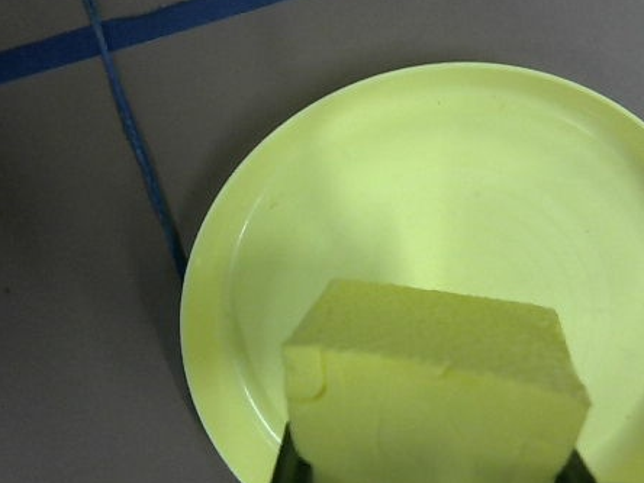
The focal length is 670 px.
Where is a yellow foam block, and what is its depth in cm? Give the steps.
Location: (432, 438)
Opposite edges: (289, 420), (585, 420)
Size in pixels = 585 − 289 = 296 px
Real size ≈ 5.7 cm
Distance from the camera = focal length × real size ÷ size in pixels = 670 × 5.7 ÷ 296 = 12.9 cm
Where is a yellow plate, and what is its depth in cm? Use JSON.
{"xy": [340, 213], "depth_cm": 24.2}
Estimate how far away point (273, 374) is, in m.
0.258
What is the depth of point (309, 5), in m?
0.225
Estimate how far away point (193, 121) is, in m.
0.239
